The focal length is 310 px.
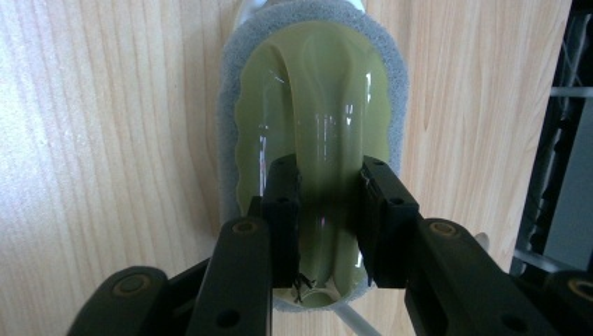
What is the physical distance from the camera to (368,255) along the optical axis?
3.33 inches

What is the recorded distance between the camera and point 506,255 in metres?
0.36

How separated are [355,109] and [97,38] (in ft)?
0.35

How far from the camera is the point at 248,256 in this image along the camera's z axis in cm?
6.3

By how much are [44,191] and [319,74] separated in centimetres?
12.3

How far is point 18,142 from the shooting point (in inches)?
4.61

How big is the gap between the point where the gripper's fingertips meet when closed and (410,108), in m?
0.14

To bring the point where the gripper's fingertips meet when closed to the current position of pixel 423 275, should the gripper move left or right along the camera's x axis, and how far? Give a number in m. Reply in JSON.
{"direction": "right", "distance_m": 0.021}

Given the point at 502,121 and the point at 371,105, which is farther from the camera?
the point at 502,121

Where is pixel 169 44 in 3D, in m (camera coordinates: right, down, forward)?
(-0.056, -0.055, 0.134)

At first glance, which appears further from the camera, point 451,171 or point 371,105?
point 451,171

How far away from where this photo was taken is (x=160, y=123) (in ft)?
0.46

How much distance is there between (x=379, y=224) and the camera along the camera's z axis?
78 millimetres

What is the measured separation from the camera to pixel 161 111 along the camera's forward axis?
13.9cm

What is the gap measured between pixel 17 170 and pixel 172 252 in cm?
7.4

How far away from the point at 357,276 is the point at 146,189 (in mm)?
104

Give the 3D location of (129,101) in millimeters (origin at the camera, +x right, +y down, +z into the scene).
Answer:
(-73, -29, 132)

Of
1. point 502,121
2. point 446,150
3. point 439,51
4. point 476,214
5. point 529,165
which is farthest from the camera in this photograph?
point 529,165

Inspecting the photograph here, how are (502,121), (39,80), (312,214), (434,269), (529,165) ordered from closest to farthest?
(434,269), (312,214), (39,80), (502,121), (529,165)

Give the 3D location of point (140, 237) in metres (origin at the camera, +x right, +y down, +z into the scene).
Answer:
(-0.076, 0.034, 0.148)

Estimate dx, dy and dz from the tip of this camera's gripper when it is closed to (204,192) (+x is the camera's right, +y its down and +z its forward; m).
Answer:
(-0.056, 0.006, 0.046)

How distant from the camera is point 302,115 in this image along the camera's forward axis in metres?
0.09

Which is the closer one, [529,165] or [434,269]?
[434,269]

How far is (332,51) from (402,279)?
0.07 m

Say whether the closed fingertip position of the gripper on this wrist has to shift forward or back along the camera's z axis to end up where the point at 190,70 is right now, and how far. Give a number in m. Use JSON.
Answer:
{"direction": "forward", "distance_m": 0.028}

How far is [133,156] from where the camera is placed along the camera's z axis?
0.453ft

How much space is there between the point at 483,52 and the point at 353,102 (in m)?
0.21
